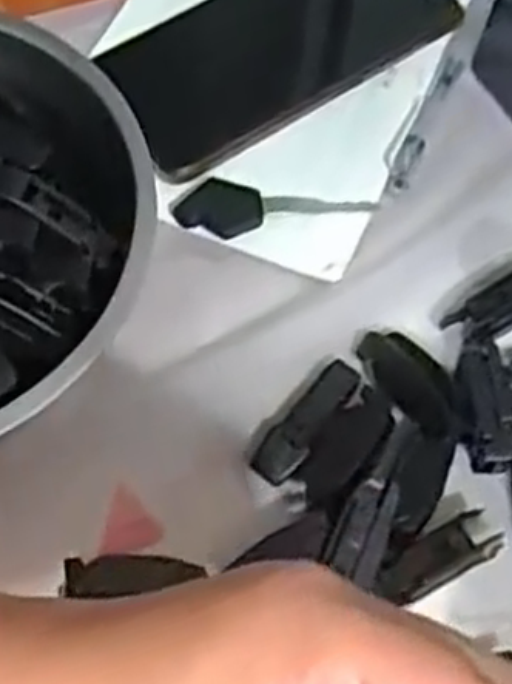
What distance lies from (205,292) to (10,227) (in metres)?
0.10

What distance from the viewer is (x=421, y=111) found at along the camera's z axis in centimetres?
46.4

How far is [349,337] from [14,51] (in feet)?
0.57

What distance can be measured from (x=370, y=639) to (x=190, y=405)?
0.21 m

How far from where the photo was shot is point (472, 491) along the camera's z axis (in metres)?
0.39

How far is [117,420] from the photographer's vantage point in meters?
0.39

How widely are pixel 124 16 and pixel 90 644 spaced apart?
13.71 inches

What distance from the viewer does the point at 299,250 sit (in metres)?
0.43

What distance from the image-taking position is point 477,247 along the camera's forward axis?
0.43 meters

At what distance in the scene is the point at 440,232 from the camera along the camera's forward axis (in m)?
0.43

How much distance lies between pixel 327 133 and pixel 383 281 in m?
0.08

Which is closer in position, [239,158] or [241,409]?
[241,409]

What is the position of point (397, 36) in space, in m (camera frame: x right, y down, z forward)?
(0.063, -0.138, 0.474)

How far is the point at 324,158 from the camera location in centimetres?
44.5

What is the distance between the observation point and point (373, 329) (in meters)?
0.41

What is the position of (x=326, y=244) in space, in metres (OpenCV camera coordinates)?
(0.028, -0.040, 0.427)

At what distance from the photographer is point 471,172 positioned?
0.45m

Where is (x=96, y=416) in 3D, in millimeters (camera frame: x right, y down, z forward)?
(-60, 28, 388)

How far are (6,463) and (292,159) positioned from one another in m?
0.17

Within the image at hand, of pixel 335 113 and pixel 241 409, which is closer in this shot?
pixel 241 409

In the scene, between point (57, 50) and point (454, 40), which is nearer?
point (57, 50)
